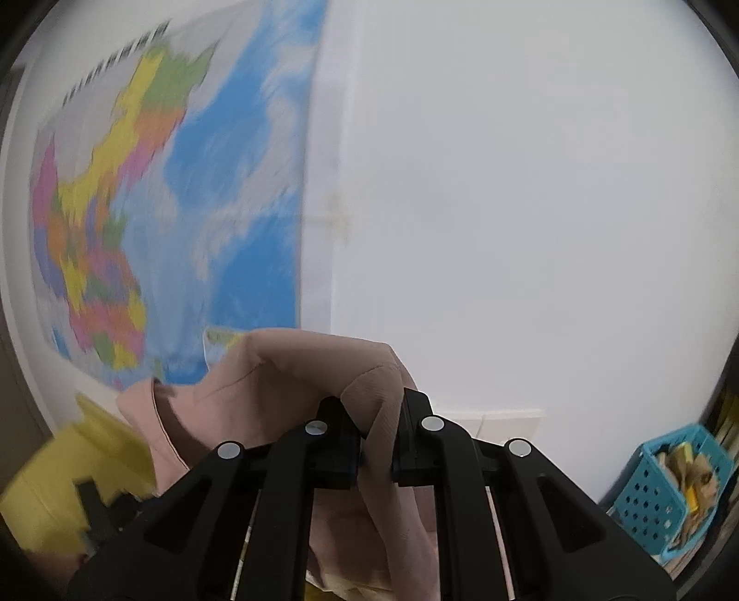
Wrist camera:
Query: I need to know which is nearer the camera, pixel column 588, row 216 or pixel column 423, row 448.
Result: pixel column 423, row 448
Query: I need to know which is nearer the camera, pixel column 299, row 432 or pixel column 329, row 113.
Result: pixel column 299, row 432
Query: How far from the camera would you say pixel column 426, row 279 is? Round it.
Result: 11 in
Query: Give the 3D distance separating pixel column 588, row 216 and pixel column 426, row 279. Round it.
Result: 8 in
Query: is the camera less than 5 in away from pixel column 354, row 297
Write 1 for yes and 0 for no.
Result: 0
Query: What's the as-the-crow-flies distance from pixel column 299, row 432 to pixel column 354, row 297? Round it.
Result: 8 in
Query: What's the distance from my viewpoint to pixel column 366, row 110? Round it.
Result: 9 in
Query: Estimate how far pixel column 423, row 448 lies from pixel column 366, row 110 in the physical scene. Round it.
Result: 11 in
